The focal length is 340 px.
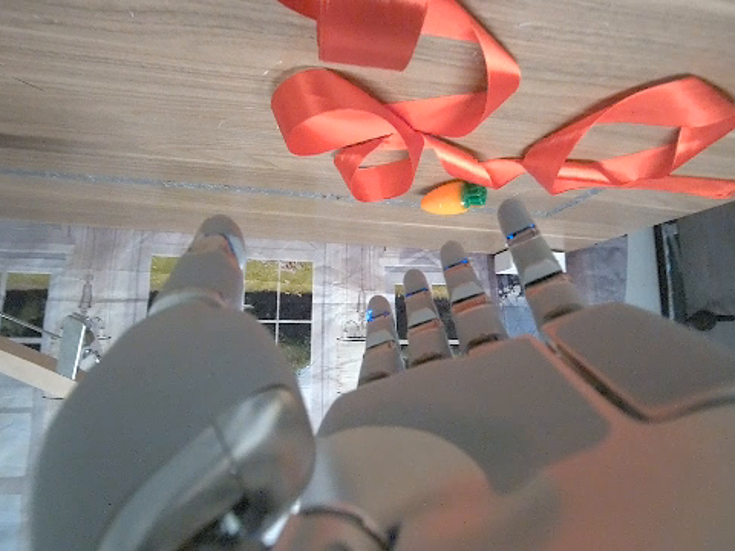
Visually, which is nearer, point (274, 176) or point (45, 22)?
point (45, 22)

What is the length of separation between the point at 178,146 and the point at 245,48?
0.616 feet

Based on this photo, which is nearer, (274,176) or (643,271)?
(274,176)

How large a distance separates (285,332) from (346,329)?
0.441 ft

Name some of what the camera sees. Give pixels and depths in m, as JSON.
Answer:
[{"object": "ribbon", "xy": [397, 106], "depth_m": 0.322}]

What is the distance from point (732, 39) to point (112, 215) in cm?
83.3

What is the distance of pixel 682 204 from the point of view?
0.544 m

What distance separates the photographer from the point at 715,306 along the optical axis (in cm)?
157.0

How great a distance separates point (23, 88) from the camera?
0.995ft

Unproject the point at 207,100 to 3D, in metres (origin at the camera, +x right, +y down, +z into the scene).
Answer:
(-0.150, -0.150, 0.318)

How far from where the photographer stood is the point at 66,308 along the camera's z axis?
67.6cm

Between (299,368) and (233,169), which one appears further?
(299,368)

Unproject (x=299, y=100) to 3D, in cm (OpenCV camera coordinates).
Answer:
(-5.5, -12.9, 27.4)

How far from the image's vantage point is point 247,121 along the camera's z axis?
1.141 ft

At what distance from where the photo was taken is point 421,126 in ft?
1.120

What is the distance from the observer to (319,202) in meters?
0.557

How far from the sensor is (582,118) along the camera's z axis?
338mm

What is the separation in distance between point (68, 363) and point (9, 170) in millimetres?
370
